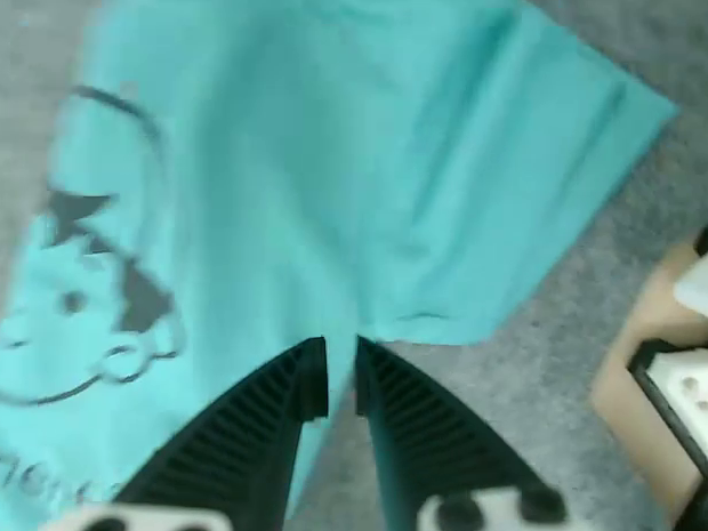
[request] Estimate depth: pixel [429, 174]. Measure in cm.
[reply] 20.8 centimeters
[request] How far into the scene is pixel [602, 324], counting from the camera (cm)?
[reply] 21.2 centimeters
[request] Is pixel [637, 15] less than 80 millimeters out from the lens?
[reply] no
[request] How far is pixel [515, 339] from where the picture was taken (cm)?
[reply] 21.4 centimeters
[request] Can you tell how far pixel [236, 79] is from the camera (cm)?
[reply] 20.7 centimeters
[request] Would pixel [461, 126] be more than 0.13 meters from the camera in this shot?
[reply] yes
